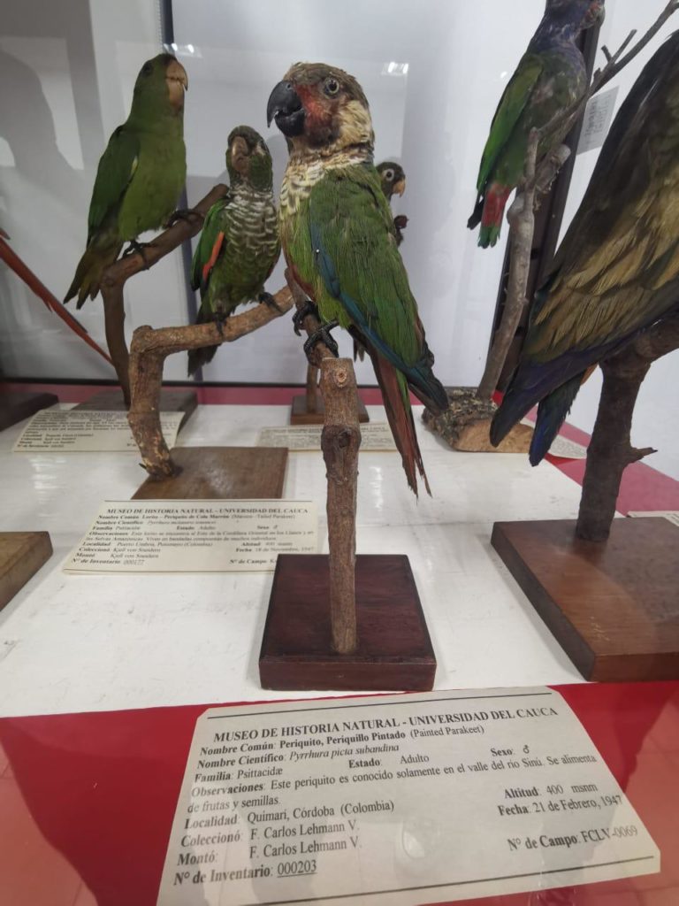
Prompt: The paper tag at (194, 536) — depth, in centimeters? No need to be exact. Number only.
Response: 33

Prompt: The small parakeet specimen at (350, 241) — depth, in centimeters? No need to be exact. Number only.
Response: 26

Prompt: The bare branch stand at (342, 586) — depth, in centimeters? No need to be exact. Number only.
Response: 24

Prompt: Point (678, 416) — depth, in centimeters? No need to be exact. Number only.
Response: 48

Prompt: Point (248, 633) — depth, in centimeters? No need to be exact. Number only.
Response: 28

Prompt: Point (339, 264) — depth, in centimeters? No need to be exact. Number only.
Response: 26

